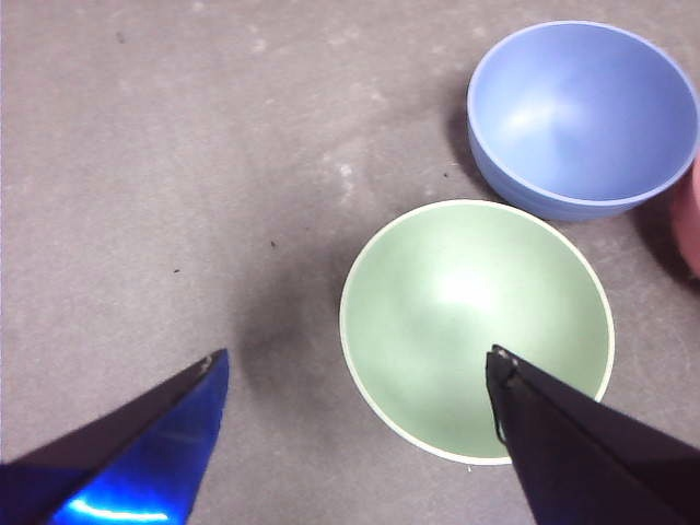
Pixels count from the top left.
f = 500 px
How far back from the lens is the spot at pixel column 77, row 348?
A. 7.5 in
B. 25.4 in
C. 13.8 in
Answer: C.
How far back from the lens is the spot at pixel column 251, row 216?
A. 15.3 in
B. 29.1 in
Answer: A.
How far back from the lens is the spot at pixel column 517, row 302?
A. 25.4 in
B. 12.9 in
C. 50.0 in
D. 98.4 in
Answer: B.
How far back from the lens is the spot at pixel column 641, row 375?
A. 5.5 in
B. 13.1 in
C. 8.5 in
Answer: B.
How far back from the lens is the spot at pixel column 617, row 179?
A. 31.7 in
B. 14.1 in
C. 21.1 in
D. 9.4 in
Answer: B.
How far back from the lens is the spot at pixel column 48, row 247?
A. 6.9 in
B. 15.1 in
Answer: B.
